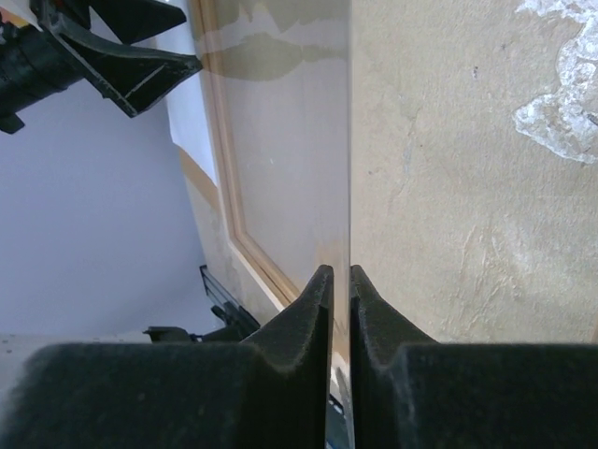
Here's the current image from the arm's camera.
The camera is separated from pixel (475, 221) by 6.8 inches.
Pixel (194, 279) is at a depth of 35.3 inches.
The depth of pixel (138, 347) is 1.4 inches.
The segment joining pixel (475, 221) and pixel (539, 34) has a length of 3.0 inches.
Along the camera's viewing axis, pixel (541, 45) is 5.0 inches out.
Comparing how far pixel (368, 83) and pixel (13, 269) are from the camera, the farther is pixel (13, 269).
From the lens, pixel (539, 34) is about 5.0 inches away.
